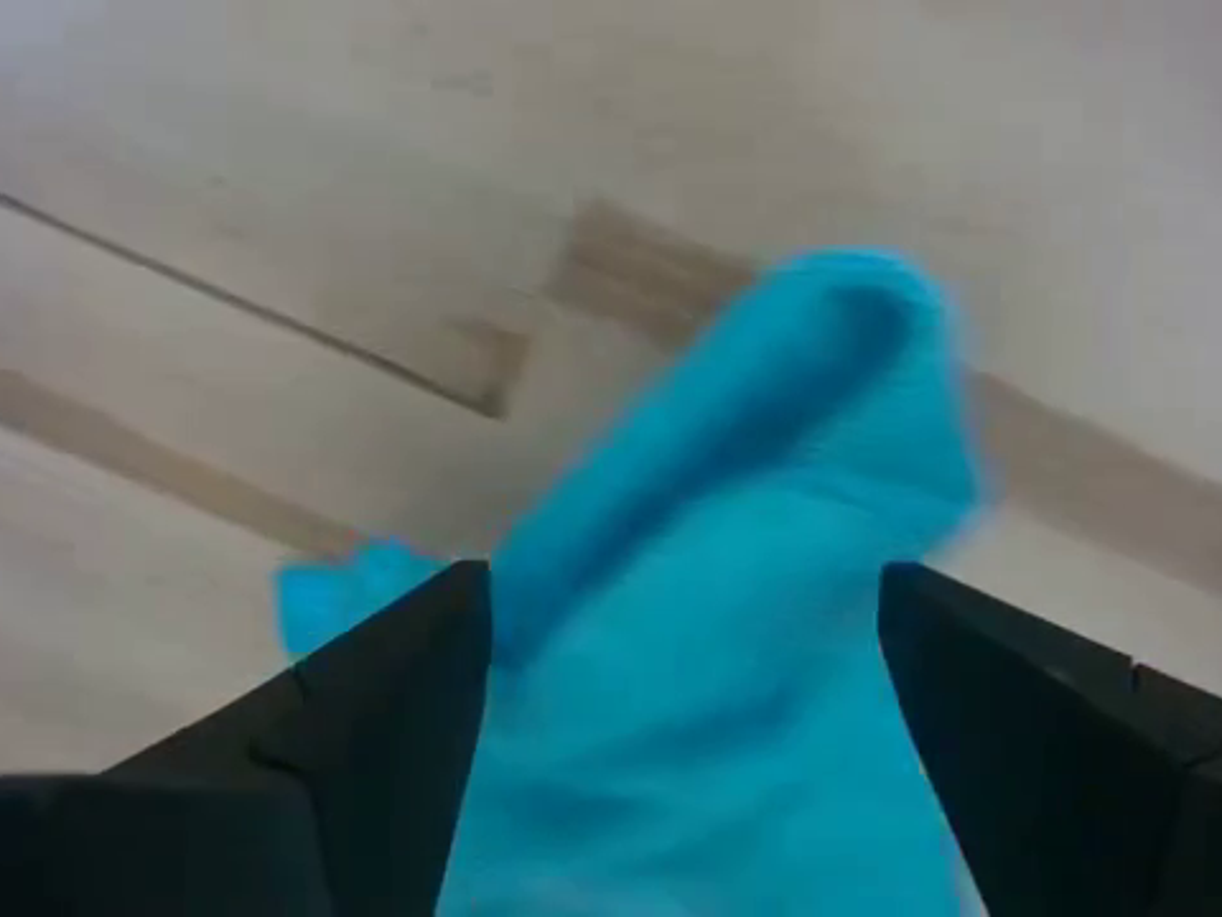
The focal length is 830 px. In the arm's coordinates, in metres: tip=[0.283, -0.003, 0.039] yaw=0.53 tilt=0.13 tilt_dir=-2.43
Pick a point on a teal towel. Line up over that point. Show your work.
Teal towel: at (698, 785)
Going straight down, the gripper lands at: (722, 483)
Error right in the picture: about -0.002 m
Error up in the picture: about -0.063 m
Picture right, in the arm's axes = (cos(yaw), sin(yaw)) = (cos(0.53), sin(0.53)) = (0.863, 0.506)
Picture up, in the arm's axes = (-sin(yaw), cos(yaw)) = (-0.506, 0.863)
Move = error right * picture right + error up * picture up = -0.002 * (0.863, 0.506) + (-0.063) * (-0.506, 0.863) = (0.030, -0.055) m
Target = tip + move = (0.283, -0.003) + (0.030, -0.055) = (0.313, -0.058) m
Distance to move = sqrt(0.030^2 + (-0.055)^2) = 0.063 m
Lined up before the move (within 0.02 m)? 0.063 >= 0.02, so no
